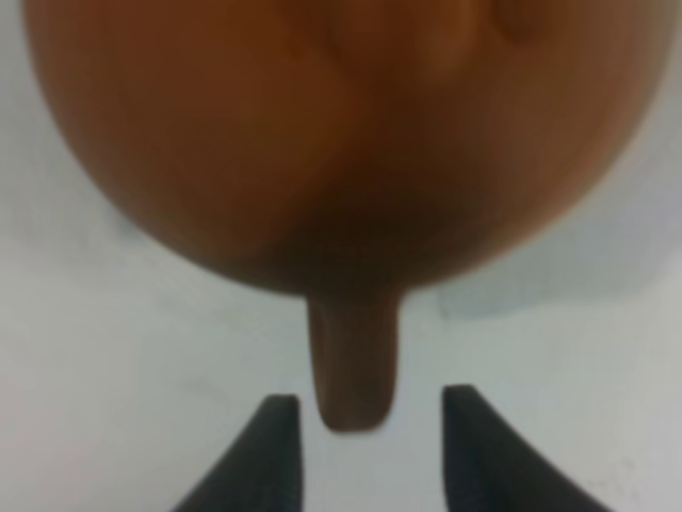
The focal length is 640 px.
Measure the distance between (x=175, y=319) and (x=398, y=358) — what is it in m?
0.06

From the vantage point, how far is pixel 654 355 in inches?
6.33

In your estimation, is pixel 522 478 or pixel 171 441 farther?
pixel 171 441

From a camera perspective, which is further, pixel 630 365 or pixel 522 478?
pixel 630 365

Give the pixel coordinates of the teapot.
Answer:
(341, 140)

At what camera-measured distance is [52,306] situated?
15.4 cm

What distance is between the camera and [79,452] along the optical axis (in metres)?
0.17

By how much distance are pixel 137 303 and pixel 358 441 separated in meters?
0.07

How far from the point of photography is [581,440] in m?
0.17

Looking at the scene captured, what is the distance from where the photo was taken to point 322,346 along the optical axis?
6.19 inches

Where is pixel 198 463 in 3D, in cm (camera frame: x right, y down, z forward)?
(-3.6, 5.3, 16.8)

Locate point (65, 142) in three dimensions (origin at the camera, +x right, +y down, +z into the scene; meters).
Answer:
(-0.060, -0.026, 0.143)

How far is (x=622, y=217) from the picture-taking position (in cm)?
14.9

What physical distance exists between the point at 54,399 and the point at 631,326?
0.14m

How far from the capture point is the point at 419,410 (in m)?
0.10

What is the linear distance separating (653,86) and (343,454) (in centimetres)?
11.4

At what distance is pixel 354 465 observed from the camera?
169 mm
